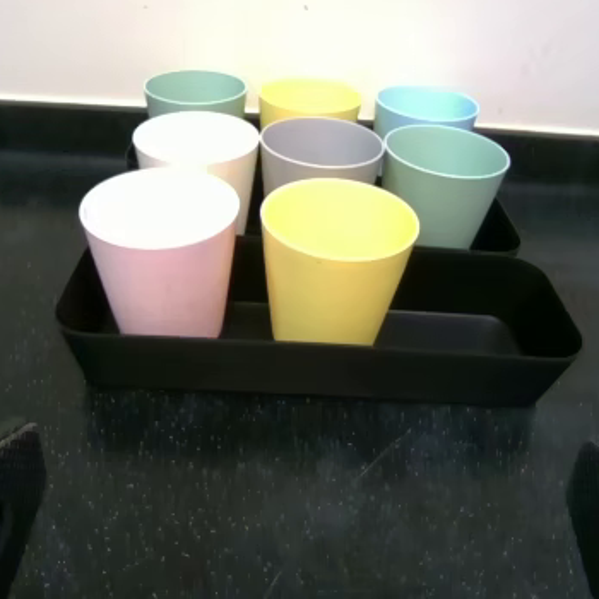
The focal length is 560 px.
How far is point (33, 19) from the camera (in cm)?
43.6
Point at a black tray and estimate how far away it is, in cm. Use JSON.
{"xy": [473, 326], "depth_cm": 34.0}
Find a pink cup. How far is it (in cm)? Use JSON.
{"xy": [158, 213], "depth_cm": 28.8}
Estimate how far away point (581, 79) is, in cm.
44.9
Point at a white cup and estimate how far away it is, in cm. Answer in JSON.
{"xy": [199, 139], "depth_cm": 34.7}
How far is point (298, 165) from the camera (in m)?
0.311
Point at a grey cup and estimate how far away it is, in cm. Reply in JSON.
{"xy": [314, 146], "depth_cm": 36.7}
